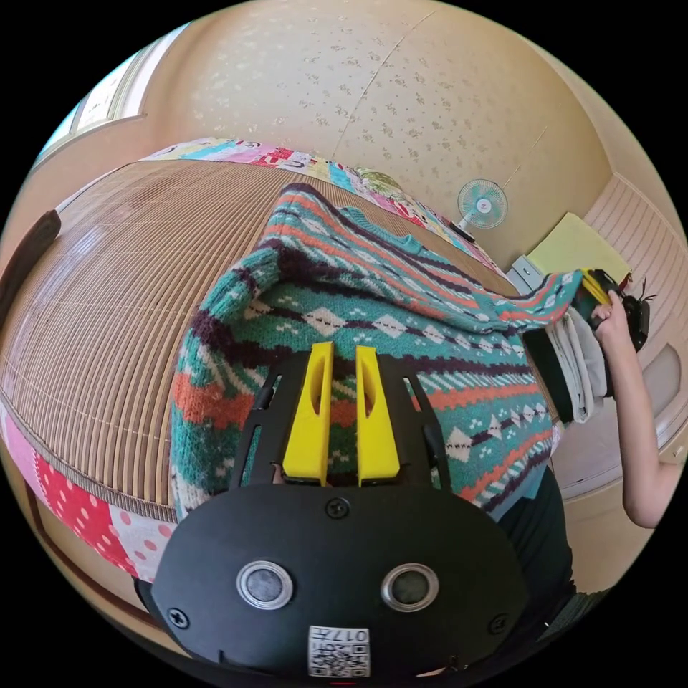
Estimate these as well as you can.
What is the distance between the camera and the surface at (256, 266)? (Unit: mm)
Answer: 162 mm
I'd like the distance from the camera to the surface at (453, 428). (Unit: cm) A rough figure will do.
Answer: 19 cm
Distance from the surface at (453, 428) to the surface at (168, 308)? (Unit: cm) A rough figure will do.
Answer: 32 cm
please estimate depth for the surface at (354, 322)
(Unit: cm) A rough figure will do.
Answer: 22 cm
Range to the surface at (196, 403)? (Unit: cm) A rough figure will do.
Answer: 9 cm
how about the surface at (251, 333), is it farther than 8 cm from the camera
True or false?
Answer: True
